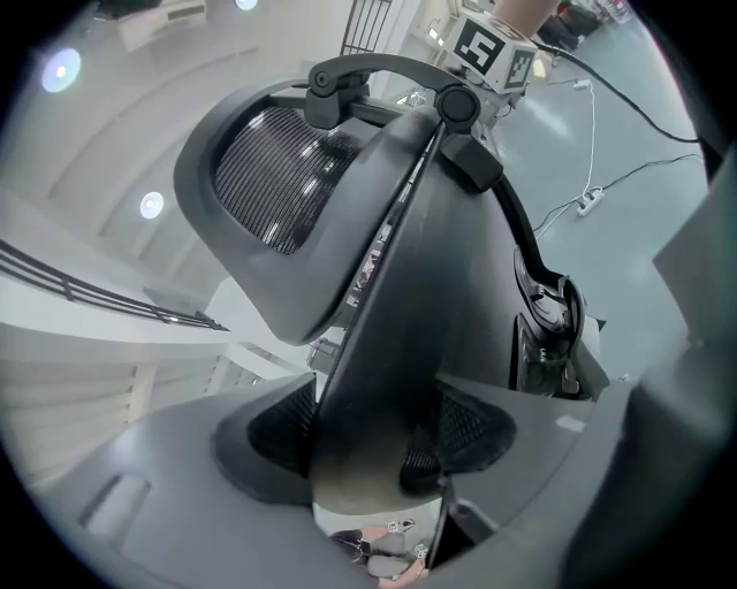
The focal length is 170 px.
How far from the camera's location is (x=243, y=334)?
2.97 m

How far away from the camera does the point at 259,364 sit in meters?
2.29

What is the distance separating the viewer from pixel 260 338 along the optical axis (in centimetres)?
305.3

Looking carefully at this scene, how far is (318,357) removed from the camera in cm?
263.5
